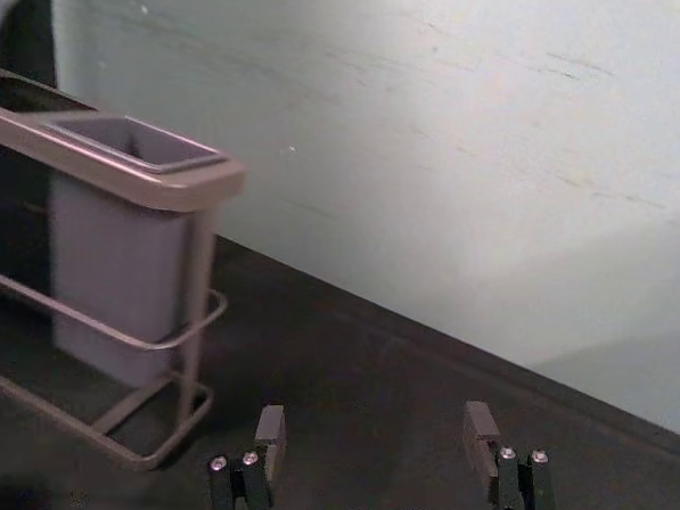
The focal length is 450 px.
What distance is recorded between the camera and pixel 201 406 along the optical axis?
283mm

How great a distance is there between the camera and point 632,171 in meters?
0.60

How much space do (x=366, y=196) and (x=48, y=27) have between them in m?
0.63

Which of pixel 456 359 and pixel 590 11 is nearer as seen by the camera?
pixel 456 359

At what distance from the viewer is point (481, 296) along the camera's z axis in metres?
0.75

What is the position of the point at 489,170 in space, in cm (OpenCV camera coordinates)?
(22.4, -12.7, 67.0)

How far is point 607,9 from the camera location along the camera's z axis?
54.8cm

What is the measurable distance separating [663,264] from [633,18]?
33.5 centimetres

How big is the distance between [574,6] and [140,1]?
0.68 m

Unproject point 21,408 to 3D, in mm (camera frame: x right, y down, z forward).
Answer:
(-179, 86, 250)

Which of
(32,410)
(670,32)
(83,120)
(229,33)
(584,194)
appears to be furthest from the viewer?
(229,33)

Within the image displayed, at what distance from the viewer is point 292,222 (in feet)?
2.69

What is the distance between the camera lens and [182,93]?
80.1cm

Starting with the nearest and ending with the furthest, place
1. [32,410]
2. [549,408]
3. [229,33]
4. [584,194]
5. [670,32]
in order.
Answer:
1. [32,410]
2. [549,408]
3. [670,32]
4. [584,194]
5. [229,33]

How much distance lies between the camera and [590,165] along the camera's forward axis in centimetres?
62.0

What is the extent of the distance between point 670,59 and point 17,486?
744mm

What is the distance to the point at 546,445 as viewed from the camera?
0.35m

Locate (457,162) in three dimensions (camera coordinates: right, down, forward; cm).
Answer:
(17.9, -14.1, 68.1)

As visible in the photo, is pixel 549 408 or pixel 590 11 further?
pixel 590 11

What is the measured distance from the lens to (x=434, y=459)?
306 mm

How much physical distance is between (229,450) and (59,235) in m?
0.15

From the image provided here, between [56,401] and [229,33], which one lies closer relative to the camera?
[56,401]

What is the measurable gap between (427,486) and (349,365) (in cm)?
10.9
